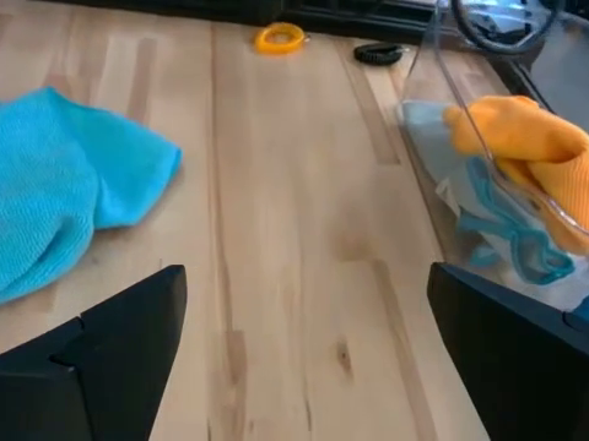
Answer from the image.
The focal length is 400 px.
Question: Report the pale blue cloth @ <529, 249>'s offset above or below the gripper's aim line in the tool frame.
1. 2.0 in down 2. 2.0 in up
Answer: 1

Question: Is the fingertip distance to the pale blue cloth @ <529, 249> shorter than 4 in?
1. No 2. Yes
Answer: 1

